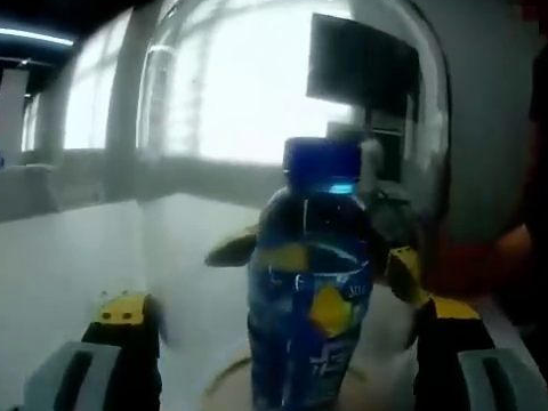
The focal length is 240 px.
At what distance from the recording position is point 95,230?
534mm

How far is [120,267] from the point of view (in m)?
0.376

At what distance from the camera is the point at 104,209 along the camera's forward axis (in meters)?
0.750

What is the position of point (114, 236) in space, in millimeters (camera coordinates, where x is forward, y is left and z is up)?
(515, 406, -84)

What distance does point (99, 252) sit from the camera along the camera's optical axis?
0.413m

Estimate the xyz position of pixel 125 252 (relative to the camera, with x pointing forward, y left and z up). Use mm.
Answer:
(443, 322, -105)

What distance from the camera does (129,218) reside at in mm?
680

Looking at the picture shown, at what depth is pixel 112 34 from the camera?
2055mm

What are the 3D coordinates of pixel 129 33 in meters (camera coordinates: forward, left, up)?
(1.950, 1.781, 2.015)

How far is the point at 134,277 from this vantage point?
1.164 feet

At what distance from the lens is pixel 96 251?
1.362 ft

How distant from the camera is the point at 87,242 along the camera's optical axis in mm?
446
